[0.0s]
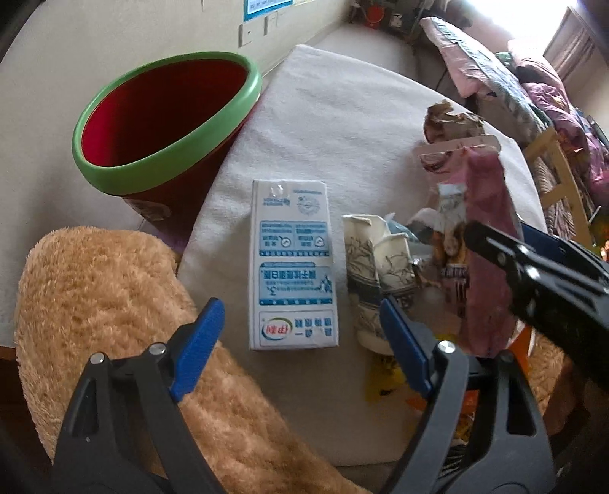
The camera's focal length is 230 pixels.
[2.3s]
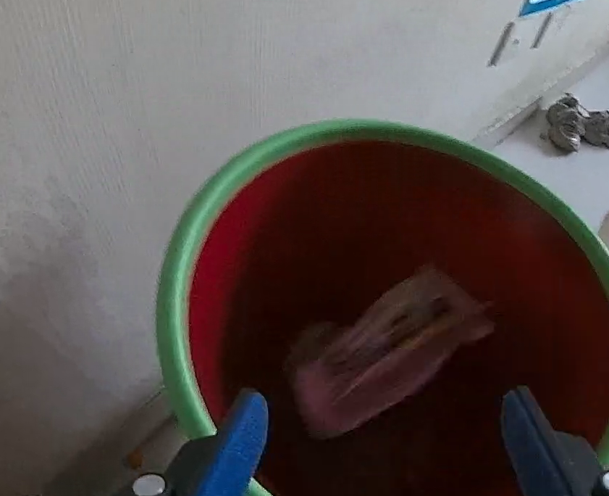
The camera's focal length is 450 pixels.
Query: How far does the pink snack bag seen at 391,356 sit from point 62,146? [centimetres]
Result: 24.2
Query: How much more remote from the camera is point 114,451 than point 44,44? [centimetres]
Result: 35.0
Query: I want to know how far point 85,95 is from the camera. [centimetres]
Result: 22.3
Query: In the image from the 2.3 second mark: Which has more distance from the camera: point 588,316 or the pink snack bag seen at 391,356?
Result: pink snack bag seen at 391,356
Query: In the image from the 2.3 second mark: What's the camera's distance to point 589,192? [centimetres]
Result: 89.1
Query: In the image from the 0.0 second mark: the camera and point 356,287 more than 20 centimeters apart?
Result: nope
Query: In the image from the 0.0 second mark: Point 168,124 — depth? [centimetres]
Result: 31.9
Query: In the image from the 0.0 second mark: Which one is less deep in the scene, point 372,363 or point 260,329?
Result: point 260,329
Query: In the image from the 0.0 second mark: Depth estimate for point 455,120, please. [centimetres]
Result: 19.8
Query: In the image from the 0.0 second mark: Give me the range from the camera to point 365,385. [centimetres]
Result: 15.3
